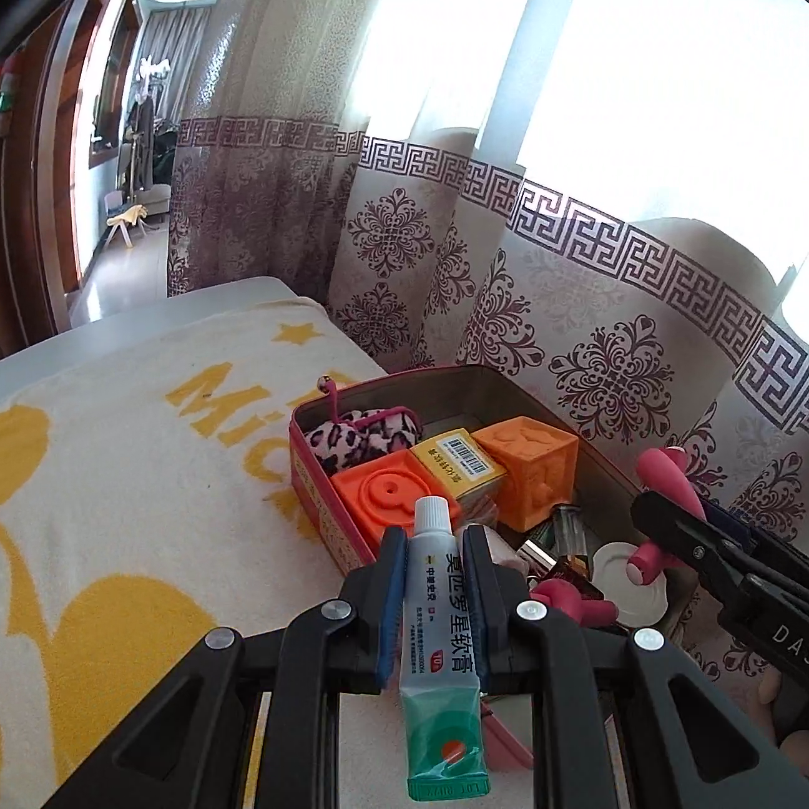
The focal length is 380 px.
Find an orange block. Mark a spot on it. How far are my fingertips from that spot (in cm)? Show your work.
Where the fingertips would meet: at (434, 537), depth ≈ 13.1 cm
Orange block: at (539, 455), depth ≈ 22.7 cm
Ahead = object depth - fingertip depth = 22.7 - 13.1 = 9.6 cm
Right of the fingertips ≈ 6.3 cm
Down from the fingertips ≈ -2.4 cm
Total distance = √(ahead² + right² + down²) = √(9.6² + 6.3² + (-2.4)²) = 11.7 cm
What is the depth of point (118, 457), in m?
0.225
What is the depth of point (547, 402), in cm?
36.9
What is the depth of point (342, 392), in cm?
24.8
